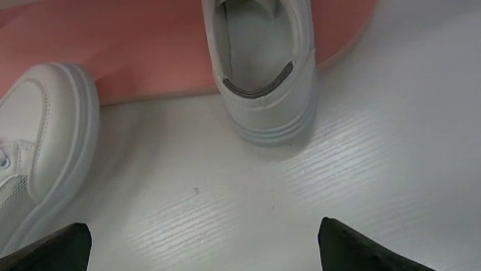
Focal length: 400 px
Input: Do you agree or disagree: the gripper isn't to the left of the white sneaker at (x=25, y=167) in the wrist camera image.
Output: Agree.
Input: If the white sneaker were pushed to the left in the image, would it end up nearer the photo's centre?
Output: No.
